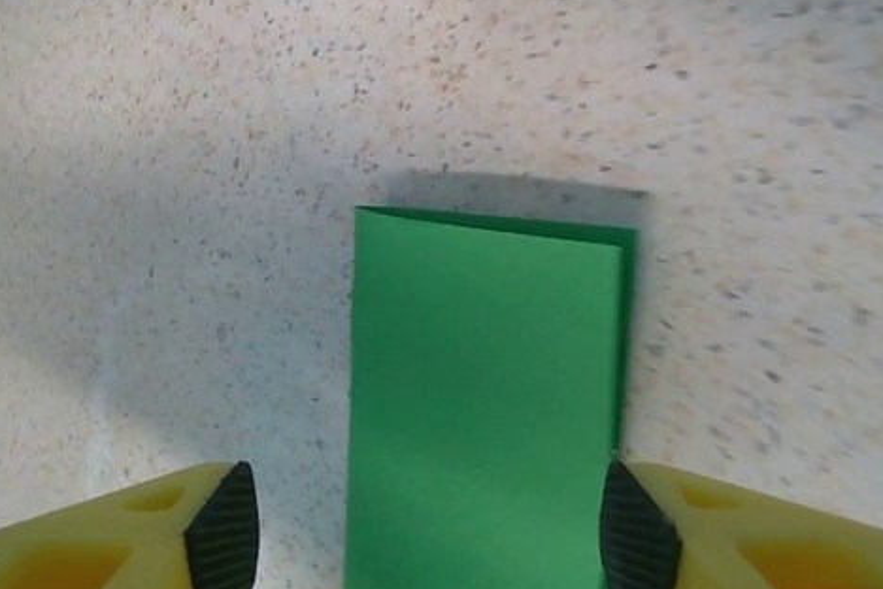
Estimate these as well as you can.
**Question:** What's the straight-line gap from fingertip to the strip at pixel (482, 423)?
**Answer:** Around 120 mm

